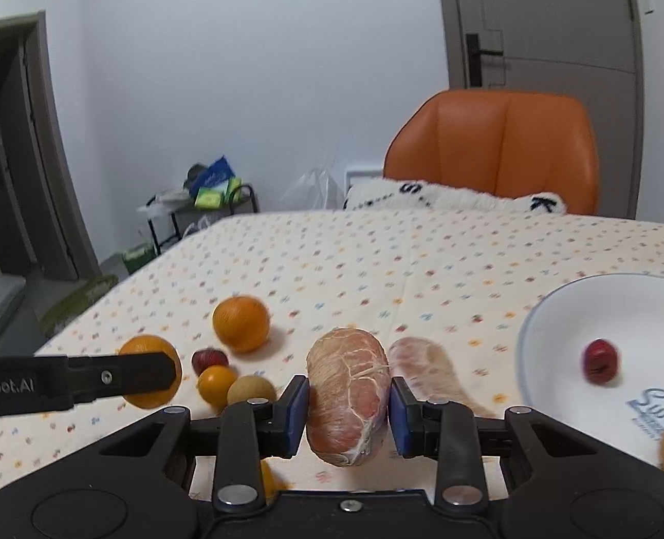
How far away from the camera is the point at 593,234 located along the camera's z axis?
0.367 m

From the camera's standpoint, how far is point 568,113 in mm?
584

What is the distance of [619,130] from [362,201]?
1.331 metres

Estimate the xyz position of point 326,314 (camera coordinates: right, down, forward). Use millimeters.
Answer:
(-5, 35, 298)

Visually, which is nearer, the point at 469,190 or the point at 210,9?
the point at 469,190

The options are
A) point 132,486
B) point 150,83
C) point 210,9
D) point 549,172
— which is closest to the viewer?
point 132,486

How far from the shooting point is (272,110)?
5.773 ft

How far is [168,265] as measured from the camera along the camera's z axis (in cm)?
44.7

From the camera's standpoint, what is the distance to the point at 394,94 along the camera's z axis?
155.1 cm

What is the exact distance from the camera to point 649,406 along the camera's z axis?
0.150 metres

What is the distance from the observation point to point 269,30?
5.141 feet

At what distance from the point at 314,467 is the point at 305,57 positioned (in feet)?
5.862

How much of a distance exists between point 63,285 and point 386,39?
2762 mm

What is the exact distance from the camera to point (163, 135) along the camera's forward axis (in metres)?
2.013

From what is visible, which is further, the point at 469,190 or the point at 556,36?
the point at 556,36

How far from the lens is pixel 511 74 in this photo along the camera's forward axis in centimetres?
132.6

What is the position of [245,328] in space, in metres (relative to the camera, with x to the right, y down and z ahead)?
(-0.058, 0.039, 0.253)

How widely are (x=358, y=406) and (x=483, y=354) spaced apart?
0.458 feet

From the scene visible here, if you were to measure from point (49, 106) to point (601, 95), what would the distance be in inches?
123.67

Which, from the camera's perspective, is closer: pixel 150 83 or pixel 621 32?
pixel 621 32

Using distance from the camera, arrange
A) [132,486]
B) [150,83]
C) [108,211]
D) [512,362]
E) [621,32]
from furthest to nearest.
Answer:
[108,211]
[150,83]
[621,32]
[512,362]
[132,486]

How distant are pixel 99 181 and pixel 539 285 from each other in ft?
9.304

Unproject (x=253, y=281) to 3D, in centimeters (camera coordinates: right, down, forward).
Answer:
(-7.7, 1.1, 37.2)
